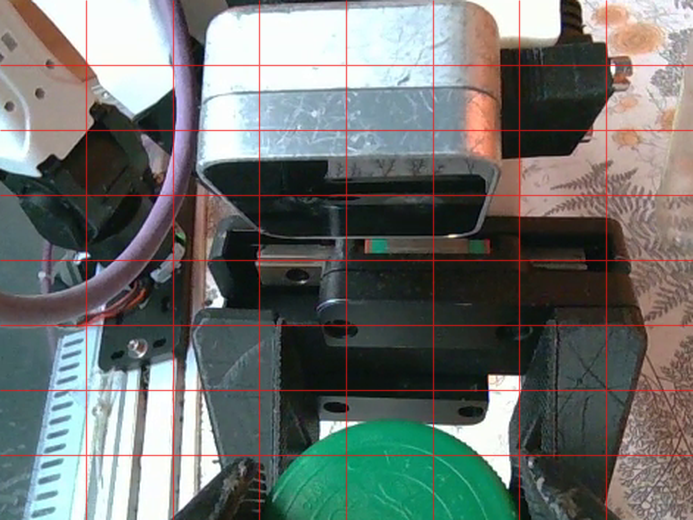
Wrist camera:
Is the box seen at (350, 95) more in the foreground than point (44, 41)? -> Yes
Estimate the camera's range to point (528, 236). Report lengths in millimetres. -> Around 134 mm
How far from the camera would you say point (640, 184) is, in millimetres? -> Around 396 mm
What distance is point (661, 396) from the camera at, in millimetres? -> Around 309 mm
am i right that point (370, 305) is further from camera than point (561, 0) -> Yes
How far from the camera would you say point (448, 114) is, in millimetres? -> Around 73 mm
